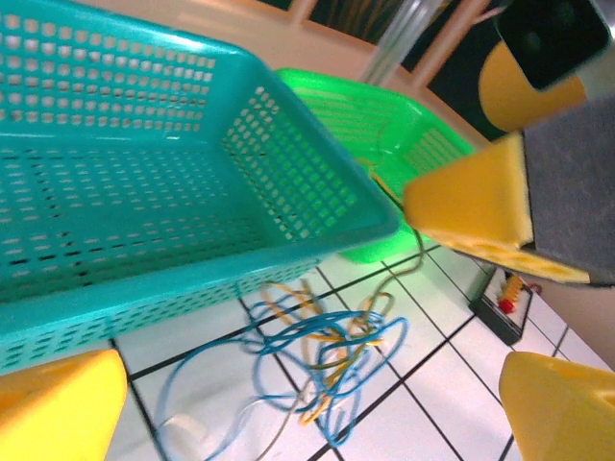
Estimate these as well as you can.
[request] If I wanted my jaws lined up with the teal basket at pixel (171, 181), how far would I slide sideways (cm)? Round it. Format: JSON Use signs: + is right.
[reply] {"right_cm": -13}
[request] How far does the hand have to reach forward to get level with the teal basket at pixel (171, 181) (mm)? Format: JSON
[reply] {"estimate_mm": 271}
